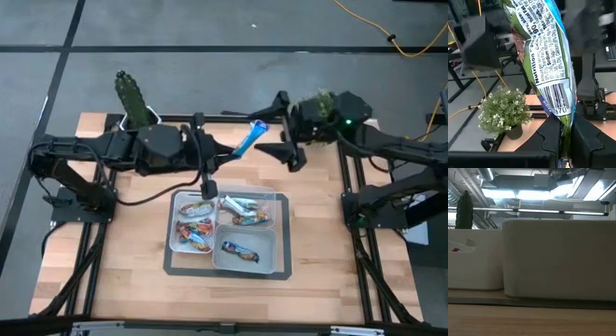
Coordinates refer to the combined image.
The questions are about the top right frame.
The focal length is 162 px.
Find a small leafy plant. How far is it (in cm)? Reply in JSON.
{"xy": [504, 112], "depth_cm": 55.2}
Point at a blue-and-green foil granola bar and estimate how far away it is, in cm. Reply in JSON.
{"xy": [544, 55], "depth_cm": 10.0}
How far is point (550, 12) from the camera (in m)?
0.100
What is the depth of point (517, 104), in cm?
56.2
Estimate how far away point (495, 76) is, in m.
3.326
